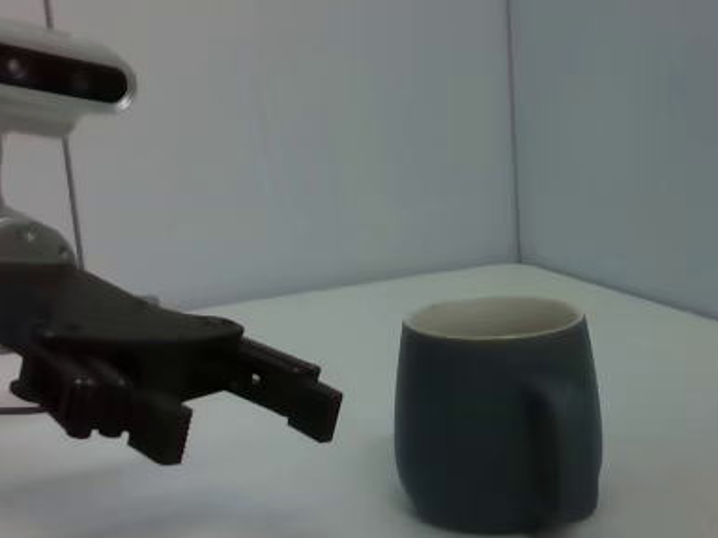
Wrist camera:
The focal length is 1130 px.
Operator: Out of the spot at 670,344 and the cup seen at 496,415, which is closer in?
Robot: The cup seen at 496,415 is the nearer one.
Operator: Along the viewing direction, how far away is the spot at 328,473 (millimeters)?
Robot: About 552 mm.
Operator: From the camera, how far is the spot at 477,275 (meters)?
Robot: 0.957 m or so.
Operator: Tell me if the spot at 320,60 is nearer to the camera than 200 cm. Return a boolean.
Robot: true
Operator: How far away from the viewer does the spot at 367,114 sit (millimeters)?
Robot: Looks like 922 mm.
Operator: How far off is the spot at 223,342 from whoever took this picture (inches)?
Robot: 17.6 in.
